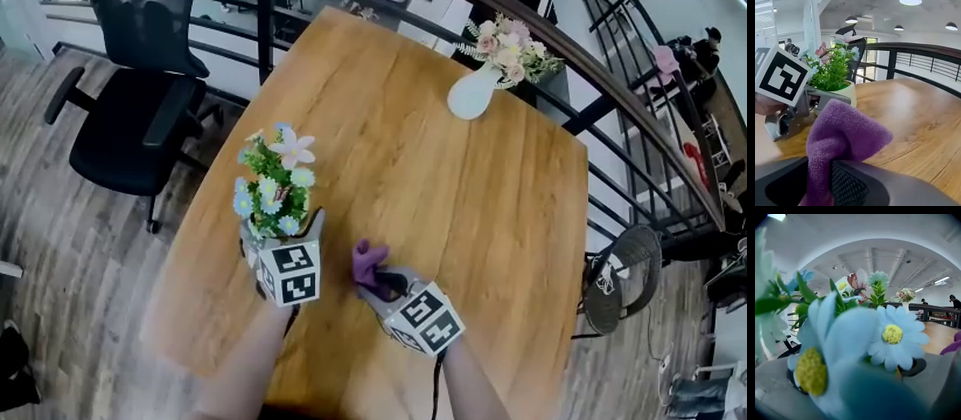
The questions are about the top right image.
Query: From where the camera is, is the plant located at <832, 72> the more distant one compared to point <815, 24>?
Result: Nope
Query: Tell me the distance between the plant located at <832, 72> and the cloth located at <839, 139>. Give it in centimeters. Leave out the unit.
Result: 16.2
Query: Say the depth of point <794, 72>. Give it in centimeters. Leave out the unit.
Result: 11.7
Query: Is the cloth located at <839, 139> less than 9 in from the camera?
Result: Yep
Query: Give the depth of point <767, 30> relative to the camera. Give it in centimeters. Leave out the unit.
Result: 143.9
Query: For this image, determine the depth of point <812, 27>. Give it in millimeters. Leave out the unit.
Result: 2053
